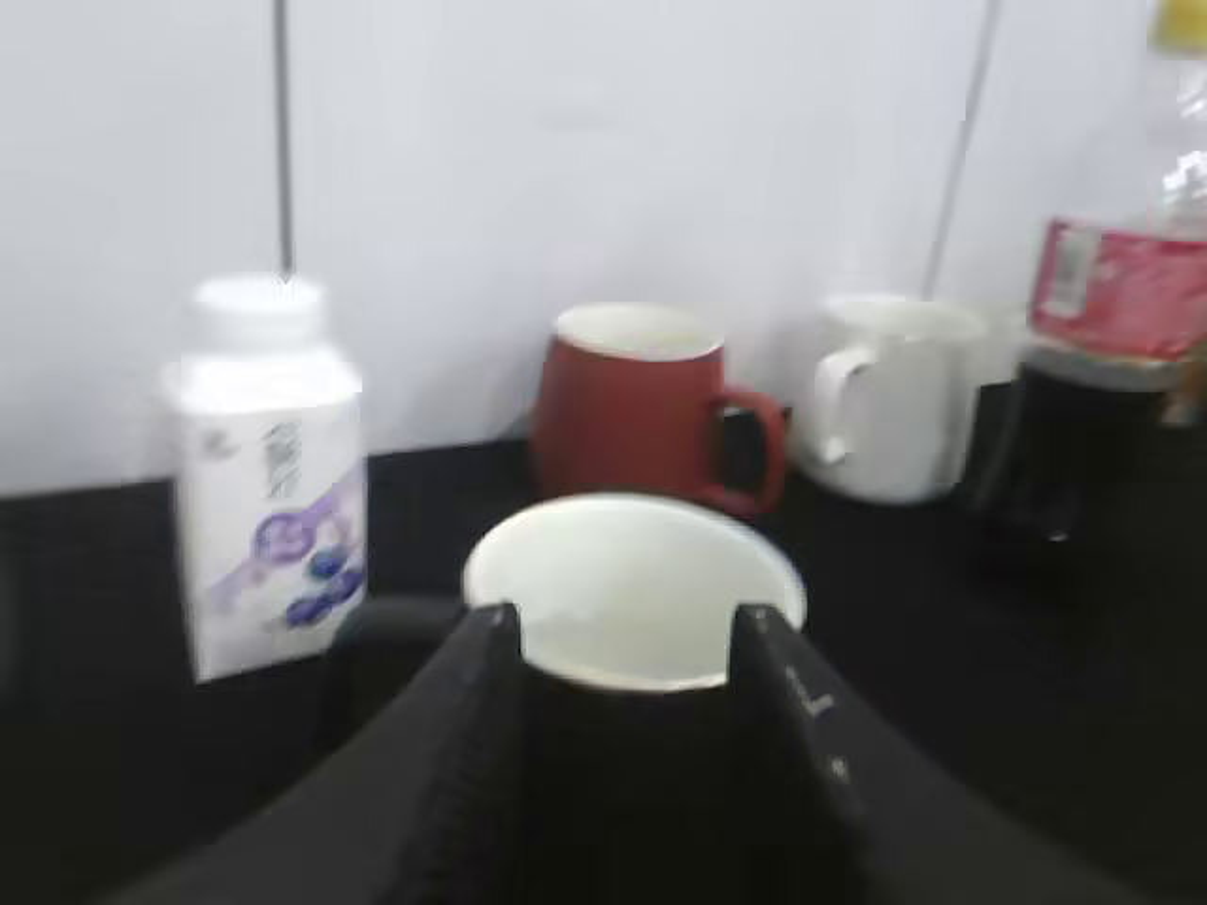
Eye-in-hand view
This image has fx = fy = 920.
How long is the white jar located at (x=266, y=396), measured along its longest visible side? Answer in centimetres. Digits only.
12.9
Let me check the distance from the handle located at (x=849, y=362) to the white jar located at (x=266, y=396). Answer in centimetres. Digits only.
27.5
